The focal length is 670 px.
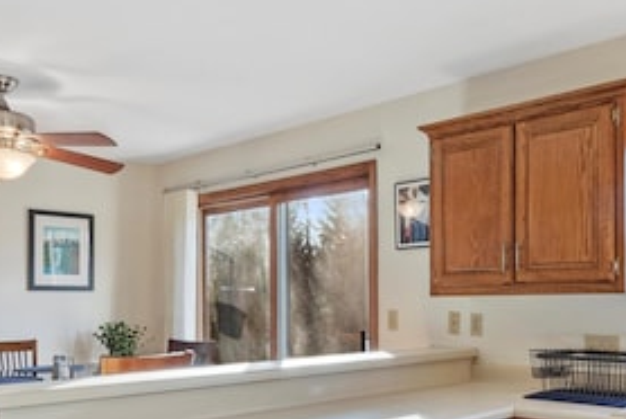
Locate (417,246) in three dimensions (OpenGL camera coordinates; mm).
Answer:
(563, -209, -3553)

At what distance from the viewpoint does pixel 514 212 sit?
2.74 metres

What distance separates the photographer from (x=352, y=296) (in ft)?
13.2

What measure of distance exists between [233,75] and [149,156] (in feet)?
6.84

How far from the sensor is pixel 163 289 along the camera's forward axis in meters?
5.49

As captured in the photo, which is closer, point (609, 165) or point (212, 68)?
point (609, 165)

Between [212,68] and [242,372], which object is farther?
[212,68]

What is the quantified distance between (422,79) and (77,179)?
116 inches

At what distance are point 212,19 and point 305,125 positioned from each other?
5.20ft

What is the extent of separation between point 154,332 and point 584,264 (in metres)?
3.87

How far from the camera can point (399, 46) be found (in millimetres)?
3077

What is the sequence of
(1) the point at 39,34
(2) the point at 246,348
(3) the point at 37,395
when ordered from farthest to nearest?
(2) the point at 246,348, (1) the point at 39,34, (3) the point at 37,395

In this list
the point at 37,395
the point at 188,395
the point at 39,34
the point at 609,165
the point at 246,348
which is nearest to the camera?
the point at 37,395

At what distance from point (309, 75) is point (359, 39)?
0.52 meters

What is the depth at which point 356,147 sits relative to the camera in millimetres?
3983

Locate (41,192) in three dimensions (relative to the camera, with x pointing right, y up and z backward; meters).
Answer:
(-1.98, 0.10, -5.06)

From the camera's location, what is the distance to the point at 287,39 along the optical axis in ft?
9.94

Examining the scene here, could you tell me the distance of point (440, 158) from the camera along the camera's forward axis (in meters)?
3.04

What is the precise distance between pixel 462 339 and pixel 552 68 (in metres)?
1.35

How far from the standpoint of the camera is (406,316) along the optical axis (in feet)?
11.7

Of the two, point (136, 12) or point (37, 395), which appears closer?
point (37, 395)

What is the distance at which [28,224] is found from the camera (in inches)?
195

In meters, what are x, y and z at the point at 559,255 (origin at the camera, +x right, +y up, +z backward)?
(0.97, -0.19, -2.57)
